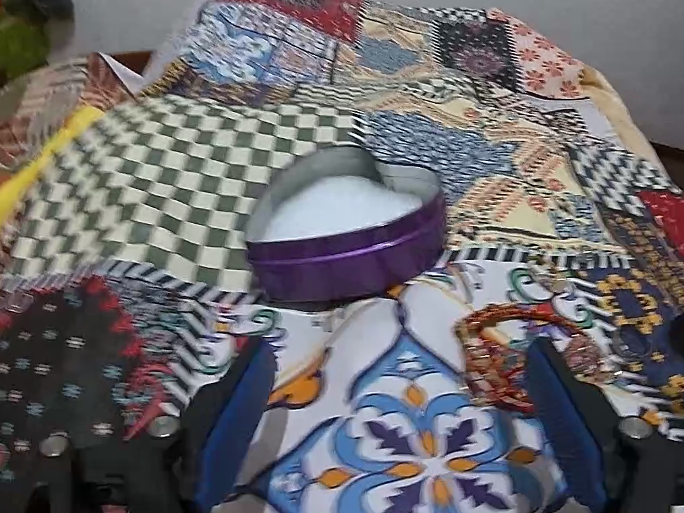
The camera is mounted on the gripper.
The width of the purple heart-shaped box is 0.095 metres.
